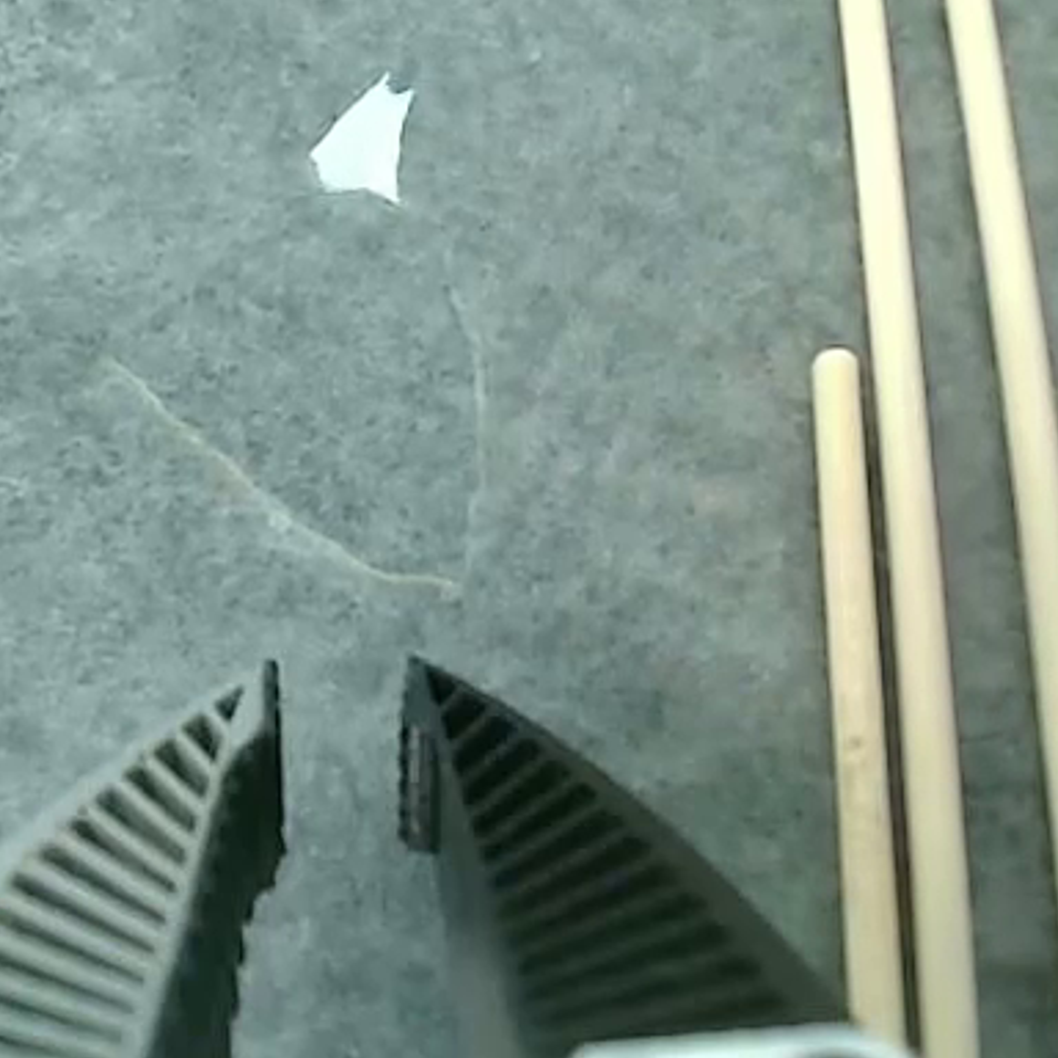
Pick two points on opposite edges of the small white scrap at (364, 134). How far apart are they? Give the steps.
Actual size ≈ 1.0 cm
Edges: (329, 129), (400, 140)
Apparent size = √((400 - 329)² + (140 - 129)²) = 72 px
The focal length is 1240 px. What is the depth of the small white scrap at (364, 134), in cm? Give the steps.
Depth = focal length · actual size / apparent size = 1240 · 1.0 / 72 = 17.2 cm
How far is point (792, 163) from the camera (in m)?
0.176
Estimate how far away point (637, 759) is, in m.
0.153
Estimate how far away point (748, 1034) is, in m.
0.080
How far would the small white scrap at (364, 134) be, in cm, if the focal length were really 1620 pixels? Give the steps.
Depth = focal length · actual size / apparent size = 1620 · 1.0 / 72 = 22.5 cm
